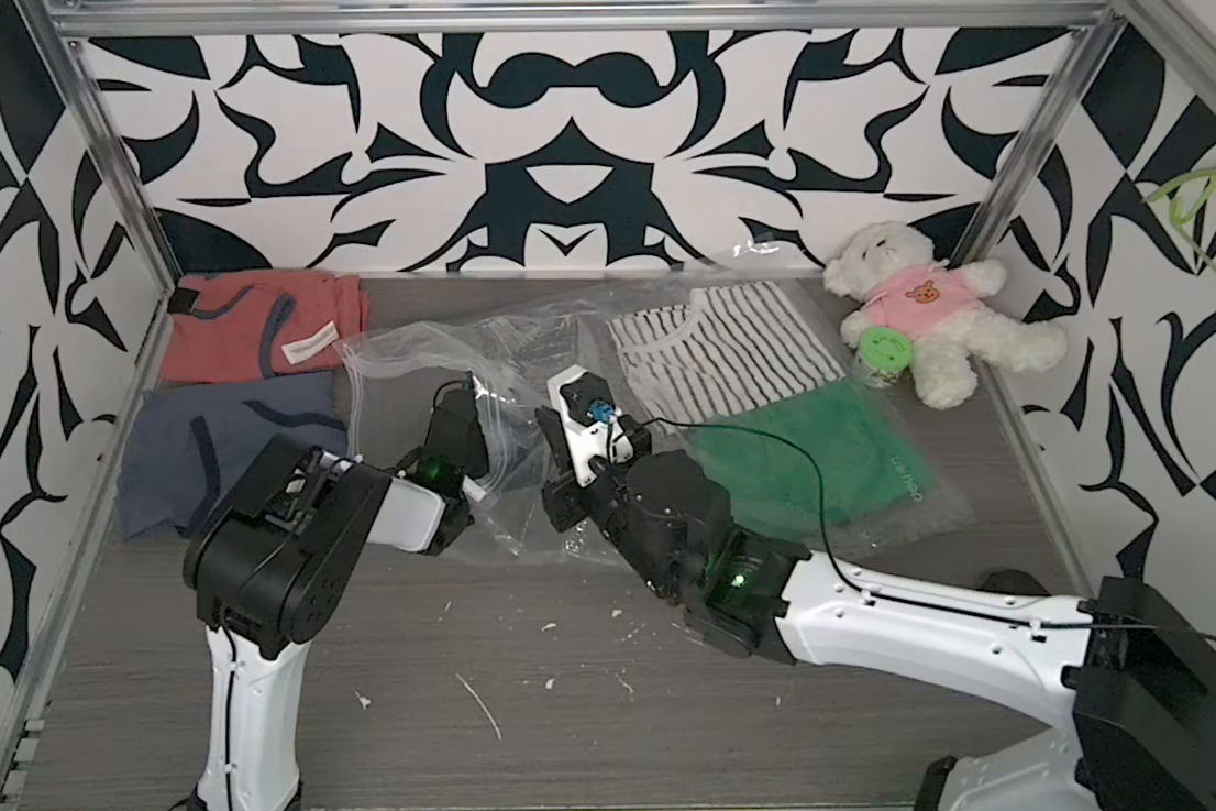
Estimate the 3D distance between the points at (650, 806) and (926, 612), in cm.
41.6
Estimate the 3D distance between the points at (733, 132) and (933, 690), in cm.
76.2
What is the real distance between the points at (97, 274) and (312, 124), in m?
0.341
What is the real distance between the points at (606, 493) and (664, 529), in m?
0.098
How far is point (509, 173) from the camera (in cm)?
112.4
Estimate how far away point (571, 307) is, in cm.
113.2
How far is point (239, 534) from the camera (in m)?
0.555
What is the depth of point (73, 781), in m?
0.805
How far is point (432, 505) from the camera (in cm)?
74.5
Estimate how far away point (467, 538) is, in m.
0.818
